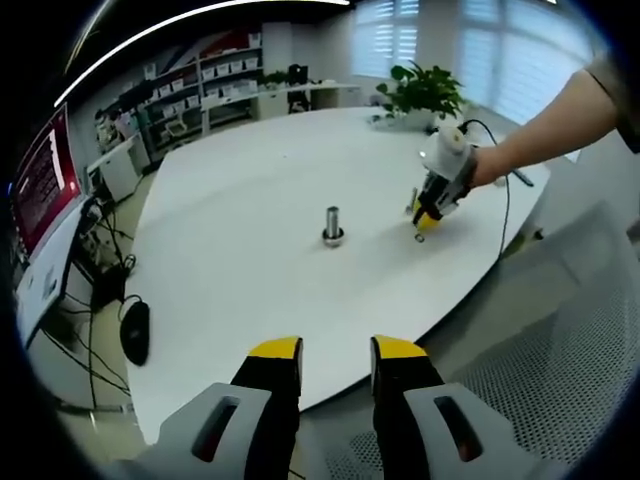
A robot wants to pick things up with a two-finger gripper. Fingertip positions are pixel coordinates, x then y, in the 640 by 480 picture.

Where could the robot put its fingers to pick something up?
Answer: [[320, 226], [345, 226]]

